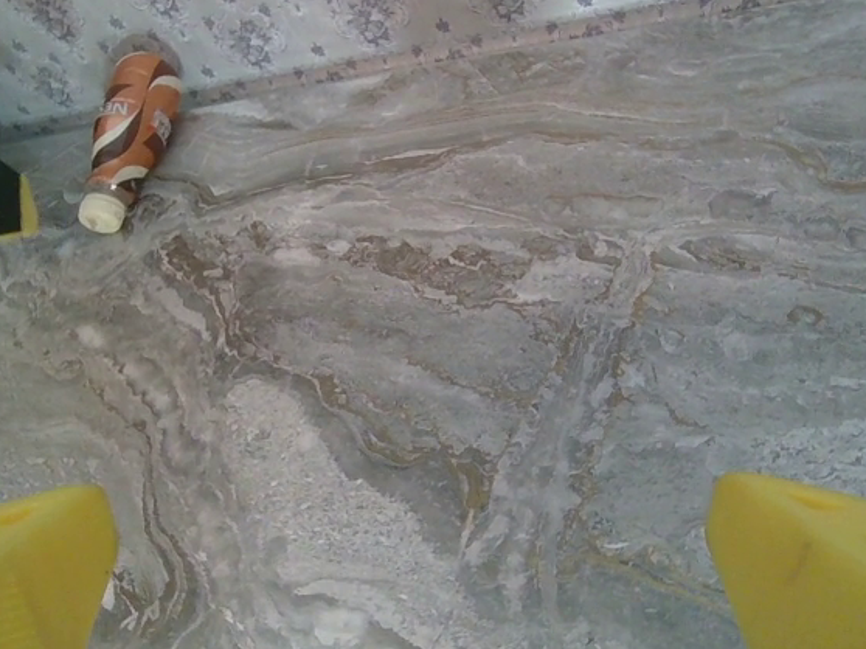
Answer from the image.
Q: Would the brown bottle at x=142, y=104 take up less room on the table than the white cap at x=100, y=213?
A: no
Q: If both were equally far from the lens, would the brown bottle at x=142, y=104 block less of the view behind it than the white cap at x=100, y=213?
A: no
